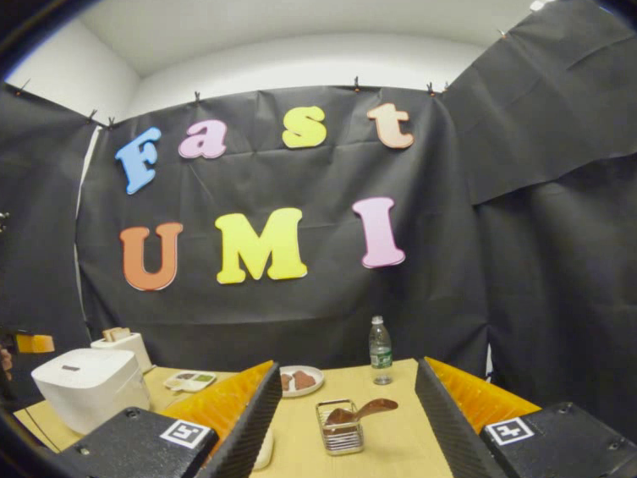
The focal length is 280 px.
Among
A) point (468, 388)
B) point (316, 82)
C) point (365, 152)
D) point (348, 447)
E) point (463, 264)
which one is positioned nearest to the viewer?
point (468, 388)

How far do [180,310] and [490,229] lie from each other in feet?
4.28

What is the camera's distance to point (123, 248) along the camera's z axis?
3.187 feet

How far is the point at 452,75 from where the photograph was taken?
4.307ft

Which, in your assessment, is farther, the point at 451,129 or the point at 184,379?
the point at 451,129

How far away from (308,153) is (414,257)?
0.66 meters

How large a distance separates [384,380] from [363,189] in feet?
2.66

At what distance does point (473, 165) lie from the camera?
1027 millimetres

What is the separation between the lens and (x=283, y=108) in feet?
3.75

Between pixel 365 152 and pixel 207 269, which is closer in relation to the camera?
pixel 207 269

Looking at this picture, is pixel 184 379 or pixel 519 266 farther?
pixel 519 266

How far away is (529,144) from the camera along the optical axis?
0.69 metres

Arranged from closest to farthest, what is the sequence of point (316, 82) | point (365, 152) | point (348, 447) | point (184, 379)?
point (348, 447)
point (184, 379)
point (365, 152)
point (316, 82)

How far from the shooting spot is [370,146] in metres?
1.12

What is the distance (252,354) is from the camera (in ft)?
3.06

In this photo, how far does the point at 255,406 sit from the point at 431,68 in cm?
197.6

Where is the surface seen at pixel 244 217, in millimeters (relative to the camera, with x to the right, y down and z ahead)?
(-297, -103, 1068)

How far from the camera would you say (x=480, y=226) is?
1.00 m

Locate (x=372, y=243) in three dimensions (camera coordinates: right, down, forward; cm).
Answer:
(20.6, 1.7, 102.6)

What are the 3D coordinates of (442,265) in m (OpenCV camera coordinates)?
(0.501, 0.115, 1.015)

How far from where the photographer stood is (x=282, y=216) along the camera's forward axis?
1.07 m

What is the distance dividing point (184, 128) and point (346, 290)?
112.3 cm

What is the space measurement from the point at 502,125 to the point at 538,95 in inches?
9.48
